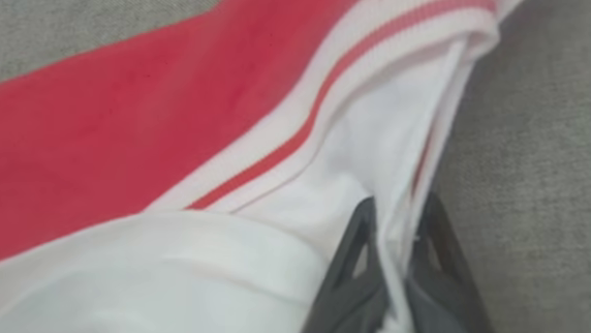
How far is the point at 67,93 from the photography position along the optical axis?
0.181m

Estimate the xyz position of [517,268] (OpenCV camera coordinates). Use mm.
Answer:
(45, 21, 101)

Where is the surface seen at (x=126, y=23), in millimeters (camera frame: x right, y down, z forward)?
(-57, -49, 181)

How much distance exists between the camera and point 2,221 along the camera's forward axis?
0.177 m

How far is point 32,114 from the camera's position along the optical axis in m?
0.186

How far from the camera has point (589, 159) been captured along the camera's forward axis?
9.9cm

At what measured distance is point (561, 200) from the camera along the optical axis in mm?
100

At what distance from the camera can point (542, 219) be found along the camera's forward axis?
0.100 m

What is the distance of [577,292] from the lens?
3.72 inches

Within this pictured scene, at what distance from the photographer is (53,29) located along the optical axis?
7.89 inches

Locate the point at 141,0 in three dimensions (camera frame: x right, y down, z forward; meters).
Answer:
(-0.052, -0.057, 0.181)

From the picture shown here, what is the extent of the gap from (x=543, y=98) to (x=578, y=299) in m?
0.043

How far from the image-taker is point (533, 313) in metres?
0.098
